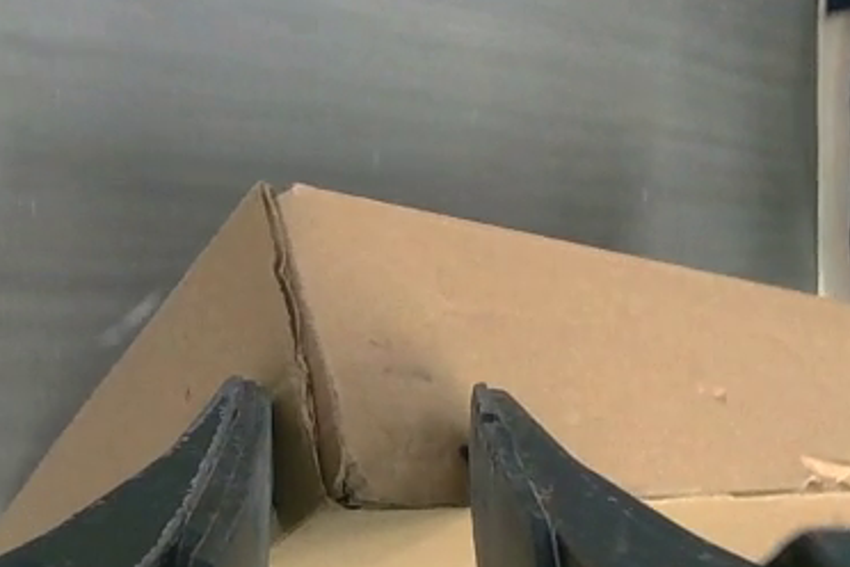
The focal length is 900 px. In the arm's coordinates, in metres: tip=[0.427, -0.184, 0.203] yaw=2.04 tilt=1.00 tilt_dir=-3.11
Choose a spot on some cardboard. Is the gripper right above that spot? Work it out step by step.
Cardboard: at (771, 414)
Going straight down, the gripper lands at: (379, 405)
Offset right in the image: about 0.105 m
Offset up in the image: about -0.010 m
Image right, in the arm's axes = (cos(yaw), sin(yaw)) = (cos(2.04), sin(2.04)) = (-0.452, 0.892)
Image up, in the arm's axes = (-sin(yaw), cos(yaw)) = (-0.892, -0.452)
Move = offset right * image right + offset up * image up = 0.105 * (-0.452, 0.892) + (-0.010) * (-0.892, -0.452) = (-0.039, 0.098) m
New position = tip + move = (0.427, -0.184) + (-0.039, 0.098) = (0.388, -0.086) m
Length of the move = sqrt((-0.039)^2 + 0.098^2) = 0.105 m
Lined up (within 0.02 m)? 0.105 >= 0.02, so no
